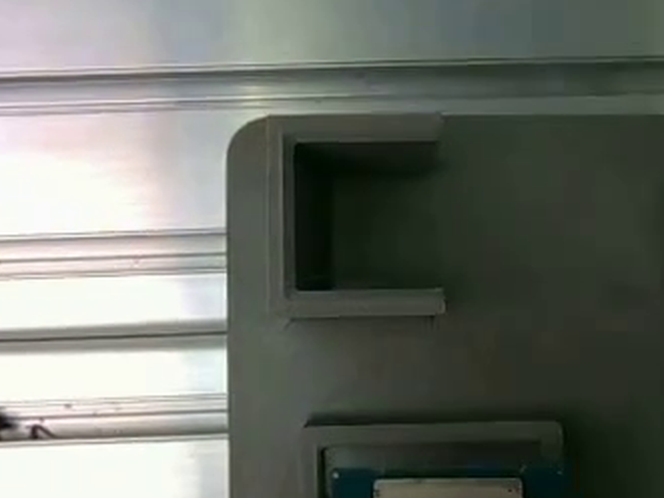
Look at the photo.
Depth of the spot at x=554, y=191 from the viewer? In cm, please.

18.6 centimetres

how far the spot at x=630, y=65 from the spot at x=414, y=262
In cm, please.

7.4 centimetres

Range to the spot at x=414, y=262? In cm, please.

18.7 centimetres

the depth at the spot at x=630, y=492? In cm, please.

18.0 centimetres

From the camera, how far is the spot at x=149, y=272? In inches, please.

7.7 inches

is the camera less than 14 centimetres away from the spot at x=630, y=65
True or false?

false

